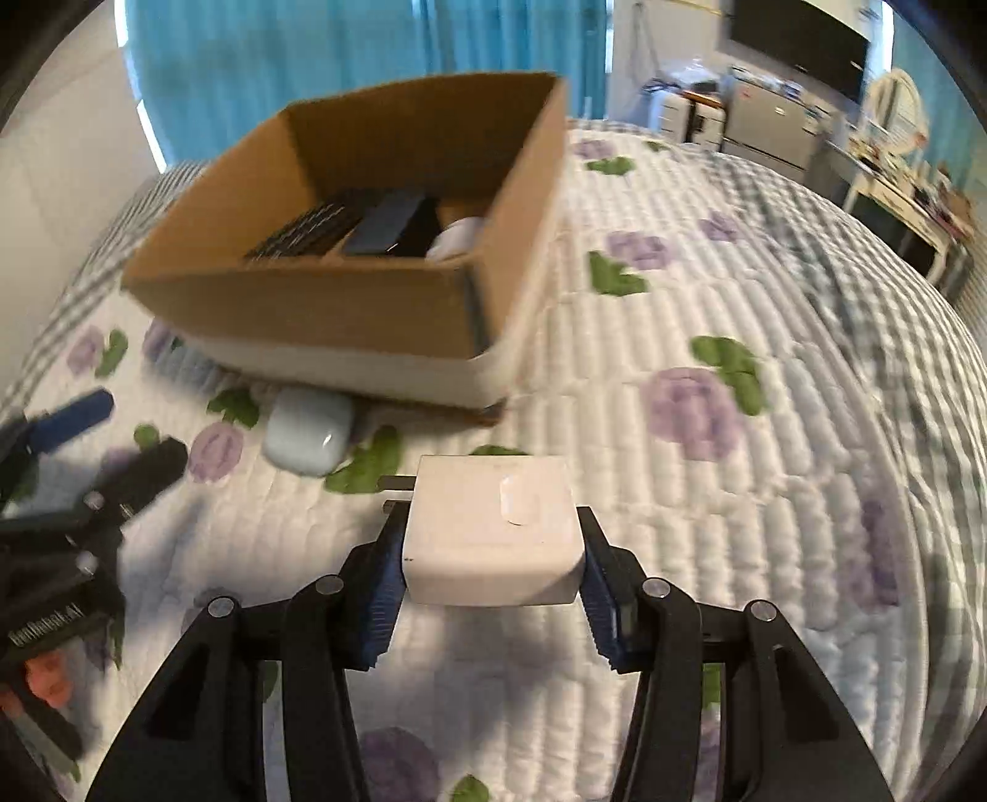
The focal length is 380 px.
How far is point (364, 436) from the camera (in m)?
0.181
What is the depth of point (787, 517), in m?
0.112
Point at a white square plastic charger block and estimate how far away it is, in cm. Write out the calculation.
Location: (491, 535)
Edges: (406, 531), (580, 531)
Span in the image = 580 - 406 = 174 px
True span ≈ 4.7 cm
Depth = focal length * true span / span in the image = 380 * 4.7 / 174 = 10.3 cm
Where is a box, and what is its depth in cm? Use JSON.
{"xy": [416, 329], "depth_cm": 12.5}
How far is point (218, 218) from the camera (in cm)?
19.6
